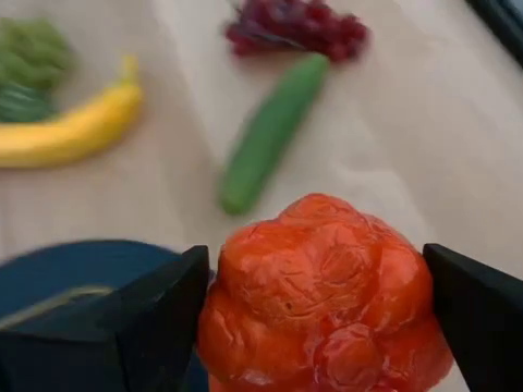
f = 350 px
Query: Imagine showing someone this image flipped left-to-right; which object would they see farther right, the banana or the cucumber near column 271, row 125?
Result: the banana
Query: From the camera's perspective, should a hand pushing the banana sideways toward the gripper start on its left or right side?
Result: left
